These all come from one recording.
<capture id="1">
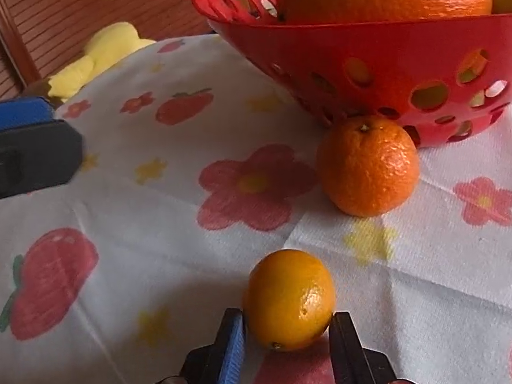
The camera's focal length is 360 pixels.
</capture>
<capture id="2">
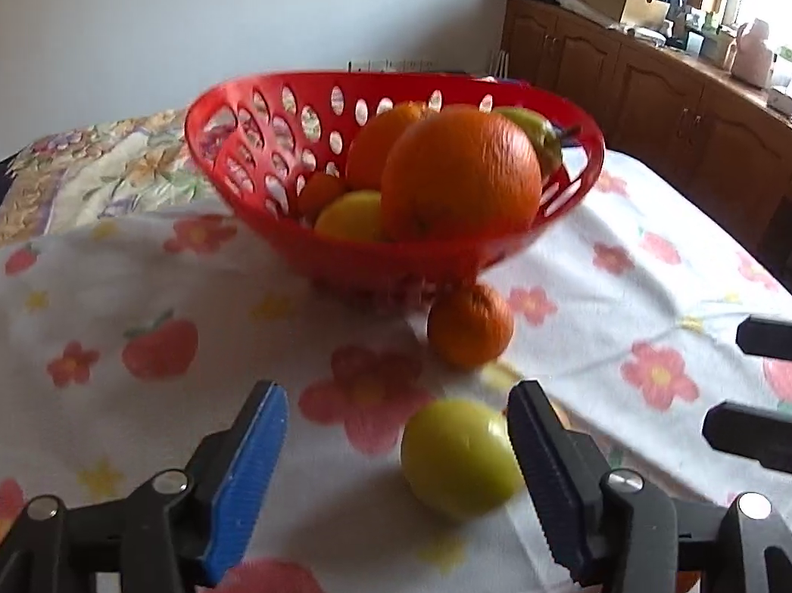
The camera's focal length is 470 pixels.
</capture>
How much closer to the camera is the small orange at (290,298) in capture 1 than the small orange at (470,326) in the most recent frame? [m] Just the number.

0.119

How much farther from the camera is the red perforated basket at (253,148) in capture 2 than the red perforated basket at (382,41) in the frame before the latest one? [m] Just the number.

0.202

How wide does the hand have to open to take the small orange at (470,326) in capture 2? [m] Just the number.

0.045

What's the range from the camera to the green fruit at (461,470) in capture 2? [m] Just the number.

0.162

